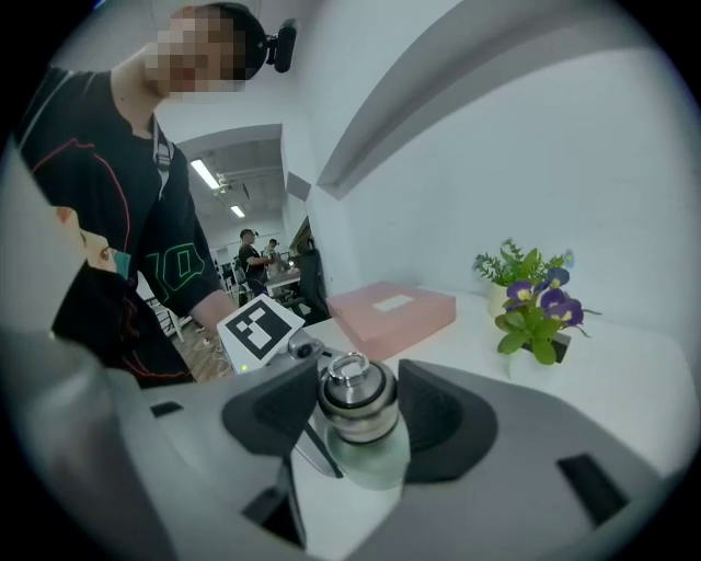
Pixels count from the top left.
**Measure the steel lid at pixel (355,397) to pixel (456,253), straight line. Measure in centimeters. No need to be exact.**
about 55 cm

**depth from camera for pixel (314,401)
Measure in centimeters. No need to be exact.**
about 10 cm

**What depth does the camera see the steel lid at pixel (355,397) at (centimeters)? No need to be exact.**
about 9 cm

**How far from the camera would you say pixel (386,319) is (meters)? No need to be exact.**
about 0.33 m

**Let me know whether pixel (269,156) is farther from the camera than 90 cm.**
yes

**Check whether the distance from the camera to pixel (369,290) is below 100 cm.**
yes

